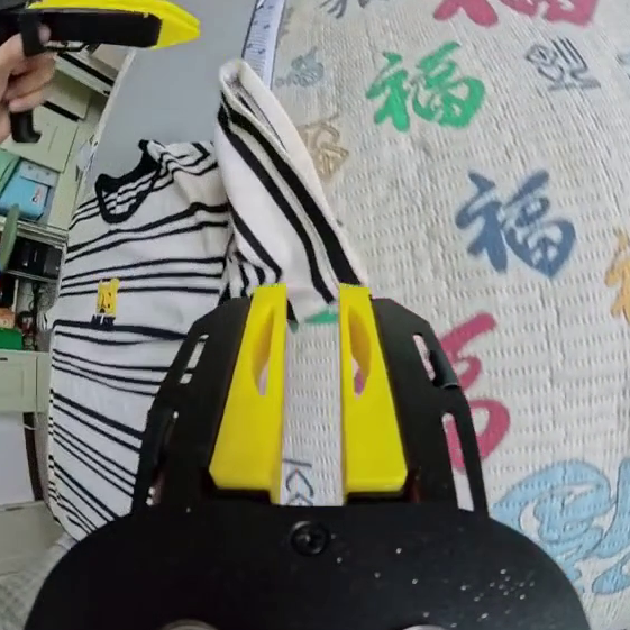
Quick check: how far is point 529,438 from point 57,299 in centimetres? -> 85.7cm
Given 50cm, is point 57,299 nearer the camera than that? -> no
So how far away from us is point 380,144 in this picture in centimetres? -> 27.2cm
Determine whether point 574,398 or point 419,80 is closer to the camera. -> point 574,398
